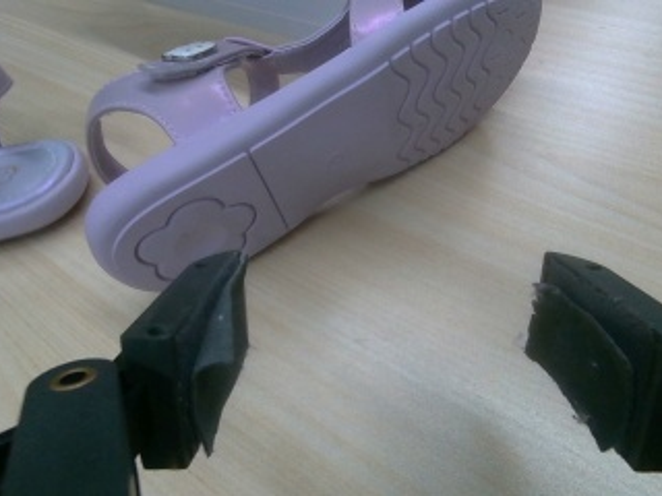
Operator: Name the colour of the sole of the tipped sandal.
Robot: The sole is light purple.
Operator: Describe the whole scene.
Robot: A sandal rests on its side on a light wood-grain surface, showing a sole with a flower outline at the heel and wavy grooves toward the toe. Part of a second, matching sandal is visible at the left edge. The two dark jaws of a gripper are open in the foreground.
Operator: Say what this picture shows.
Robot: A child-style sandal lies tipped on its side on a wooden surface in front of a gripper's two dark jaws, with part of another sandal at the left edge.
Operator: what depth is the spot at pixel [507, 147] at
(in cm)
Robot: Estimated at 18.9 centimetres.
